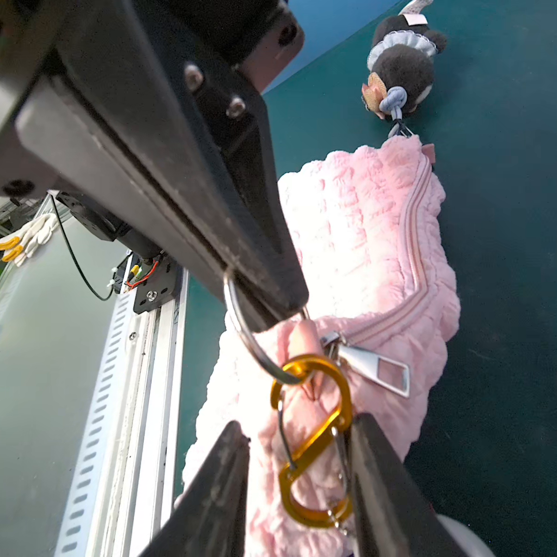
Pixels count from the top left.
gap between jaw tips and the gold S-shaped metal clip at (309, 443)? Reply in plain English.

The gold S-shaped metal clip at (309, 443) sits 0.006 m from the gripper's fingertips.

